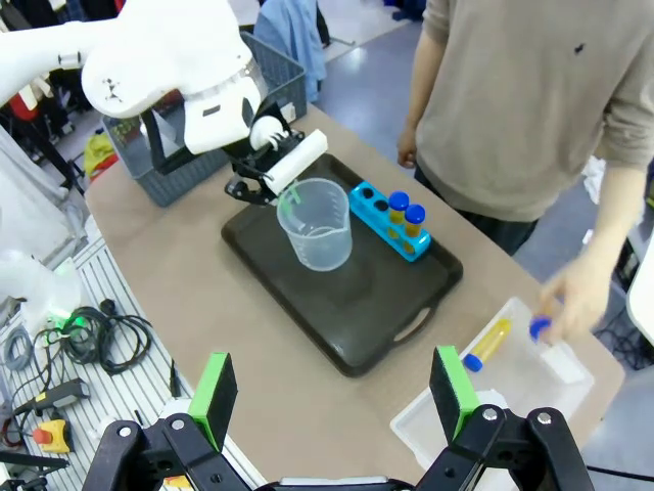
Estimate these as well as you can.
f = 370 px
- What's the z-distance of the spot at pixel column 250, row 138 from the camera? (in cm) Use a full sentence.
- Seen from the camera, the spot at pixel column 250, row 138 lies at a depth of 36.3 cm.
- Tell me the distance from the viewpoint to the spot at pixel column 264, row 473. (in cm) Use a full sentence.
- The distance from the camera to the spot at pixel column 264, row 473 is 52.9 cm.
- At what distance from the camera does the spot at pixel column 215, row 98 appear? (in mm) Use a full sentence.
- The z-distance from the camera to the spot at pixel column 215, row 98 is 343 mm.
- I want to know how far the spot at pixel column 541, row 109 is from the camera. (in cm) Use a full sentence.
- The estimated depth of the spot at pixel column 541, row 109 from the camera is 49.1 cm.
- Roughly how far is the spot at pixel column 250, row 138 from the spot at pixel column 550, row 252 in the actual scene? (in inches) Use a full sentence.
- As the crow flies, the spot at pixel column 250, row 138 to the spot at pixel column 550, row 252 is 68.2 in.
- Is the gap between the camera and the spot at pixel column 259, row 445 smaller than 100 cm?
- Yes.
